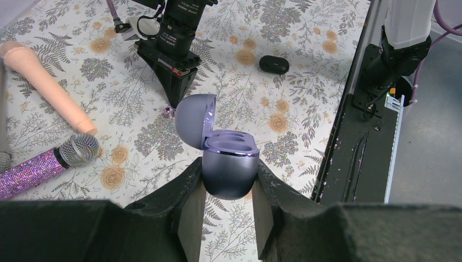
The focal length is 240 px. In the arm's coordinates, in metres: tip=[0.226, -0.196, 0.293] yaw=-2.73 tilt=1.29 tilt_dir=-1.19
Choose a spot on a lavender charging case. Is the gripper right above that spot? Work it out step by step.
Lavender charging case: at (231, 151)
Going straight down, the gripper lands at: (228, 162)
Offset right in the picture ≈ -0.004 m
Offset up in the picture ≈ -0.008 m, ignoring height (the point only appears above the landing spot because of the viewpoint)
Picture right, in the arm's axes = (cos(yaw), sin(yaw)) = (cos(-2.73), sin(-2.73)) = (-0.916, -0.400)
Picture up, in the arm's axes = (-sin(yaw), cos(yaw)) = (0.400, -0.916)
Move = offset right × picture right + offset up × picture up = -0.004 × (-0.916, -0.400) + (-0.008) × (0.400, -0.916) = (0.000, 0.009) m
New position = tip + move = (0.226, -0.196) + (0.000, 0.009) = (0.226, -0.187) m
Length of the move = √(0.000² + 0.009²) = 0.009 m
Lined up (within 0.02 m)? 0.009 < 0.02, so yes
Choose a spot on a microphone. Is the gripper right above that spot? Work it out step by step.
Microphone: at (77, 151)
Going straight down, the gripper lands at: (228, 162)
Offset right in the picture ≈ -0.216 m
Offset up in the picture ≈ 0.079 m
Picture right, in the arm's axes = (cos(yaw), sin(yaw)) = (cos(-2.73), sin(-2.73)) = (-0.916, -0.400)
Picture up, in the arm's axes = (-sin(yaw), cos(yaw)) = (0.400, -0.916)
Move = offset right × picture right + offset up × picture up = -0.216 × (-0.916, -0.400) + 0.079 × (0.400, -0.916) = (0.229, 0.014) m
New position = tip + move = (0.226, -0.196) + (0.229, 0.014) = (0.455, -0.182) m
Length of the move = √(0.229² + 0.014²) = 0.229 m
Lined up (within 0.02 m)? 0.229 ≥ 0.02, so no
